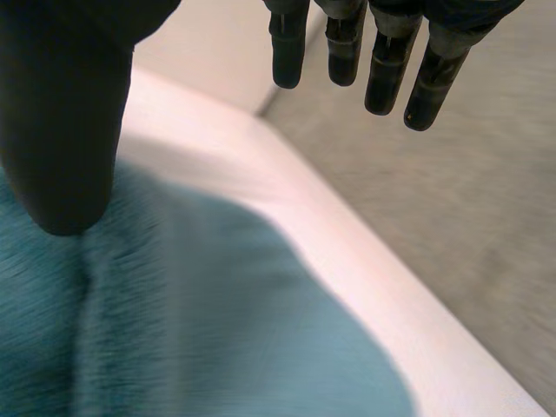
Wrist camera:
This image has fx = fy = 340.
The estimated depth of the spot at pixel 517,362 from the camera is 51 cm.
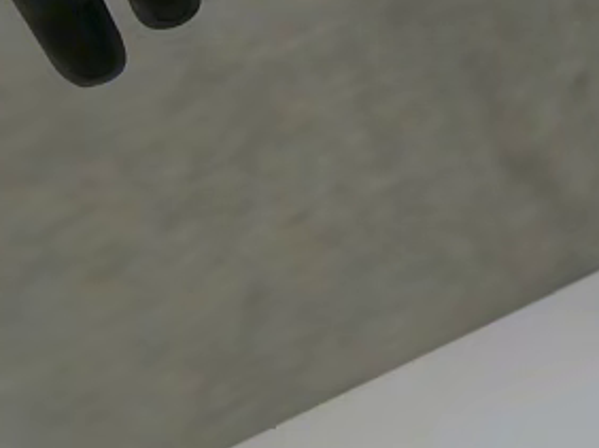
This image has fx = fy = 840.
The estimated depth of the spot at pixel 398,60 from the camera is 64 cm.
